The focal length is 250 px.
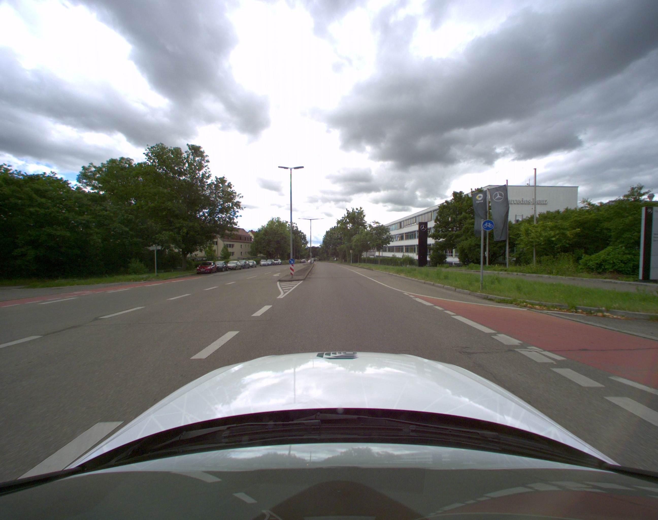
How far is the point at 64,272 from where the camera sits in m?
23.6

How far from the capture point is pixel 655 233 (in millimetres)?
10282

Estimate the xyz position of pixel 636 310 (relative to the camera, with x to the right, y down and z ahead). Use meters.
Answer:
(7.15, 1.22, 5.82)

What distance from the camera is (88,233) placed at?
21827 mm

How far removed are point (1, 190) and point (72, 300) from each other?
18.7 m

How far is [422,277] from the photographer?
14.8 meters

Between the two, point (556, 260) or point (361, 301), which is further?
point (556, 260)

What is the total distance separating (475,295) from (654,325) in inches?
177

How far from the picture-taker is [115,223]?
26.9 meters

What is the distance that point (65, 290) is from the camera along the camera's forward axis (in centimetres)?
1543

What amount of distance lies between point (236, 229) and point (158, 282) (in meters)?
18.5

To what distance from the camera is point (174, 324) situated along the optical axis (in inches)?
244

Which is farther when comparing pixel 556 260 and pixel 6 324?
pixel 556 260

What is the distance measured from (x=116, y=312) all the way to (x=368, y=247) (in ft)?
117

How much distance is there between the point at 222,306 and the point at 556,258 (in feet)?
67.4

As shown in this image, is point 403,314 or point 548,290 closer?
point 403,314

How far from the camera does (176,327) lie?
5.88 meters

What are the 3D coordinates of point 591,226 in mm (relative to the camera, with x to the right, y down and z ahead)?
(16214, -1974, 15463)

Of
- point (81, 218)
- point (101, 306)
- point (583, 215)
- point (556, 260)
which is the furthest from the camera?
point (81, 218)

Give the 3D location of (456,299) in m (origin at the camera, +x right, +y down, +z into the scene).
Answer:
(4.43, 1.45, 8.91)

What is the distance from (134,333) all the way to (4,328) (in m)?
3.83

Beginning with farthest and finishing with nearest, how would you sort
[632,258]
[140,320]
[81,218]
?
[81,218], [632,258], [140,320]

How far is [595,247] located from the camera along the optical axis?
15253 millimetres
